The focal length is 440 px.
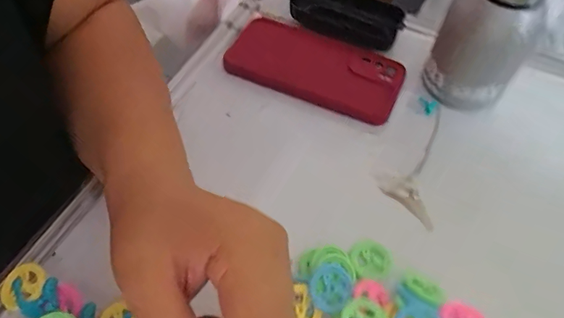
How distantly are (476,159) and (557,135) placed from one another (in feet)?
0.228

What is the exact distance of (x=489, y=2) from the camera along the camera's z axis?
337 millimetres

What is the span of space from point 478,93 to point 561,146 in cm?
8.7

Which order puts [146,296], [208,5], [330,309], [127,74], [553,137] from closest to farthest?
[146,296]
[330,309]
[127,74]
[553,137]
[208,5]

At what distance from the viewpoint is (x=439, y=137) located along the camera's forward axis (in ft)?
1.322

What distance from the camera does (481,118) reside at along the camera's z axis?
1.273ft

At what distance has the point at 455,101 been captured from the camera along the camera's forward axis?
15.46 inches

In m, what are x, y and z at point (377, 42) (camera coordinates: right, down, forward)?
(0.093, -0.113, 0.431)

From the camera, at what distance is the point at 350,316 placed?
25.9 cm

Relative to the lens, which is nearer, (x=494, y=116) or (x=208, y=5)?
(x=494, y=116)

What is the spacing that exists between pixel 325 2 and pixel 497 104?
0.203m

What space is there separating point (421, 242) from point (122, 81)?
0.278 m

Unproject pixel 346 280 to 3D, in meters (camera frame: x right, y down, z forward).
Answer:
(0.042, 0.079, 0.279)

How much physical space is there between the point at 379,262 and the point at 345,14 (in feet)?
0.890

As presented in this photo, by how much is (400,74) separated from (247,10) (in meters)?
0.177

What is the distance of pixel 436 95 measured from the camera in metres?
0.400

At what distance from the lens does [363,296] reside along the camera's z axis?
27.2 cm

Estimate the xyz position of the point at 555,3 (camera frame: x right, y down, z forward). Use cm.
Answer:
(35.2, -20.0, 57.4)

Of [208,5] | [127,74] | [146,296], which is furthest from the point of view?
[208,5]

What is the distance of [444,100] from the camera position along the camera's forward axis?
400 millimetres

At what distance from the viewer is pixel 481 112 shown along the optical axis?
0.386 m

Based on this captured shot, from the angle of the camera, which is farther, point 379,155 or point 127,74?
point 379,155
